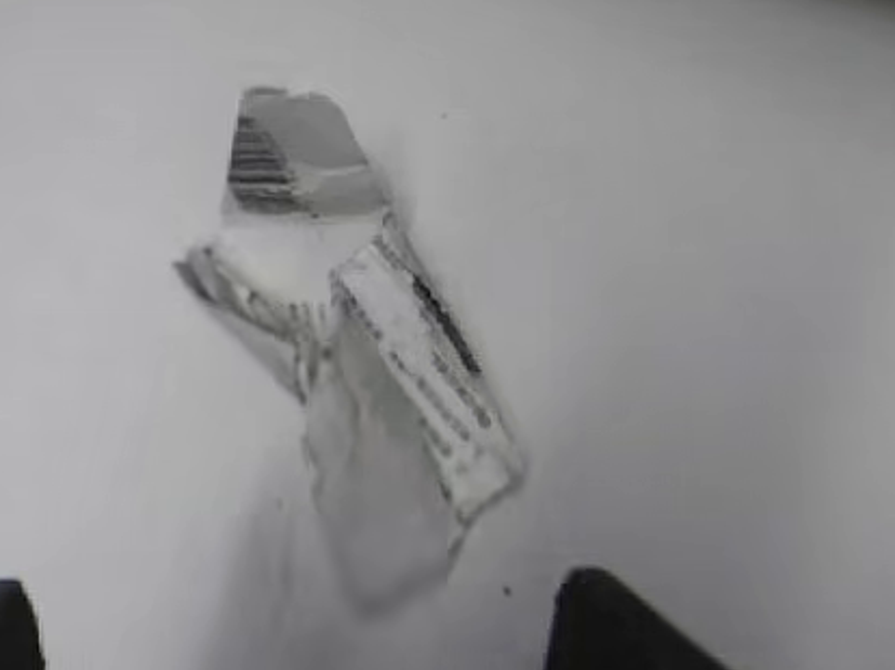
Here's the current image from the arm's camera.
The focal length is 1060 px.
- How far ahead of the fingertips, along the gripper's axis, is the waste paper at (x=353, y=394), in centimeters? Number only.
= 6.3
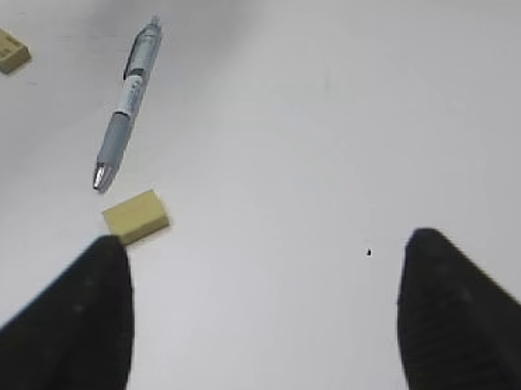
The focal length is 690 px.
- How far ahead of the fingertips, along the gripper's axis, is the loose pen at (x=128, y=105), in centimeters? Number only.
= 29.3
